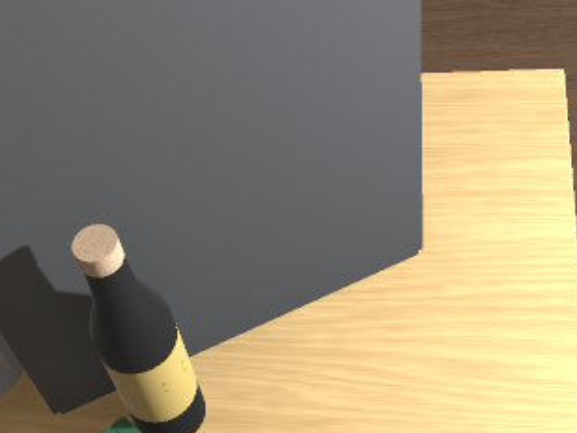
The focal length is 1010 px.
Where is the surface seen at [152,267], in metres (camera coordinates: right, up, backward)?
(-0.101, -0.038, -0.740)

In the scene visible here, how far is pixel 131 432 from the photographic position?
769mm

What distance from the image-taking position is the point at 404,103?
2.412 ft

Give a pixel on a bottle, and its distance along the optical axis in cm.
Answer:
[139,342], 68.2 cm

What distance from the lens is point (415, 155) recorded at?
0.784 m

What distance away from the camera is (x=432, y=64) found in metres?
2.094

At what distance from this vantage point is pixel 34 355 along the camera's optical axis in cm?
75.1

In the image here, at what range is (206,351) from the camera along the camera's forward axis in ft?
2.772

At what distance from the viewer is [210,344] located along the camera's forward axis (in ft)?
2.765

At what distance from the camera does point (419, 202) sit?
2.741 ft
